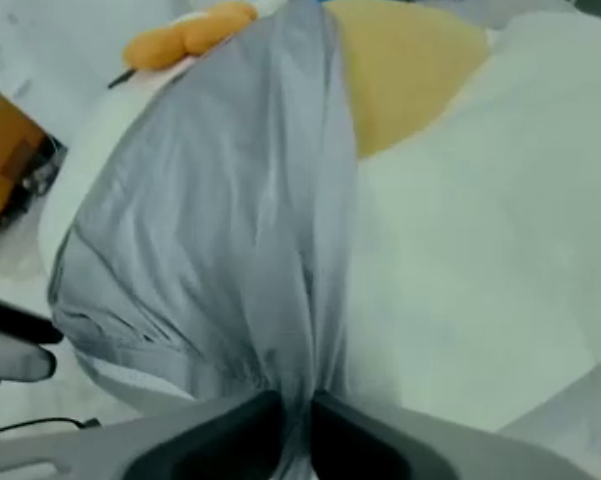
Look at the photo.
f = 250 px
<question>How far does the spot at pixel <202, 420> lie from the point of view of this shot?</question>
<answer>6.7 centimeters</answer>
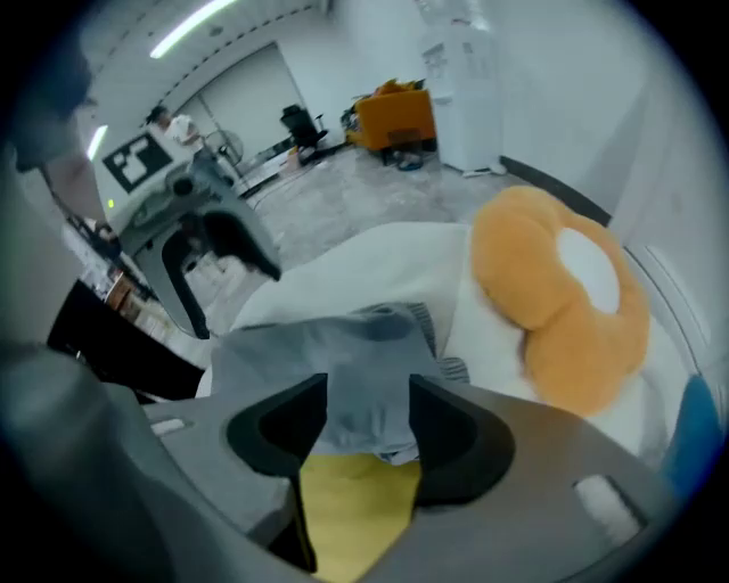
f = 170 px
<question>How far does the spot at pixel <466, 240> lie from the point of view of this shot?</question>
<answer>21.6 centimeters</answer>
